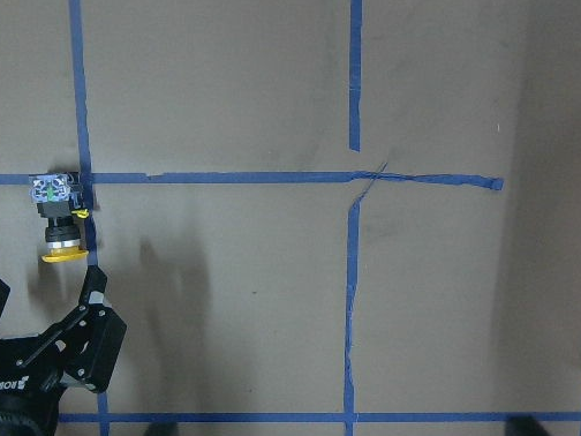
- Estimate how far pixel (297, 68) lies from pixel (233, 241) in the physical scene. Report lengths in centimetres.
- 16.3 centimetres.
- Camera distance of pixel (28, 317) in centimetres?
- 50.6 centimetres.
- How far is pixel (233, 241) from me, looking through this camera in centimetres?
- 49.1 centimetres.
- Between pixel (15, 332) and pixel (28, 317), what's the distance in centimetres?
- 2.1 centimetres.
